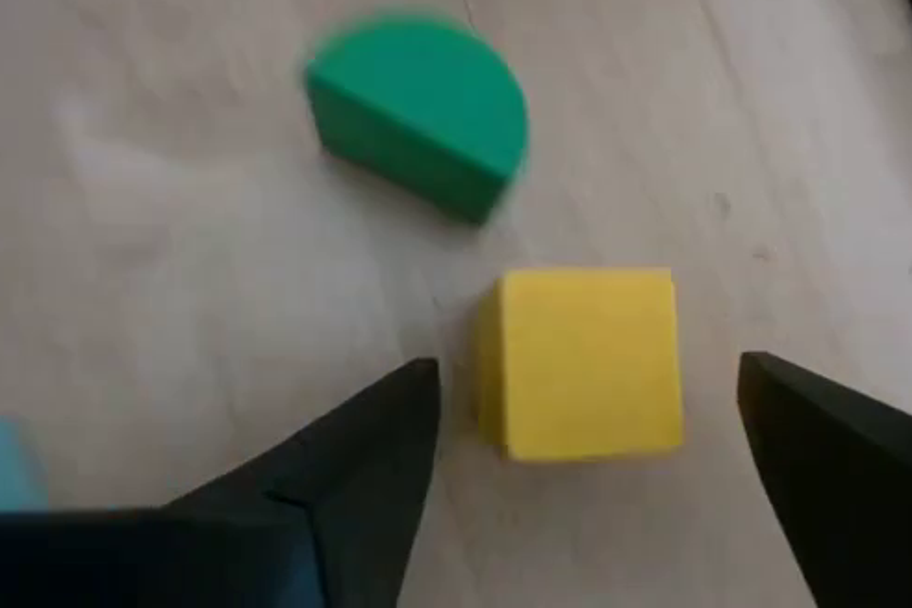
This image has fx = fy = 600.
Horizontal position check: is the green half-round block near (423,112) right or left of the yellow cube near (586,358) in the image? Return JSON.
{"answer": "left"}

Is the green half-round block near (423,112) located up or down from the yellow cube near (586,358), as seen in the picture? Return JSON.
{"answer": "up"}

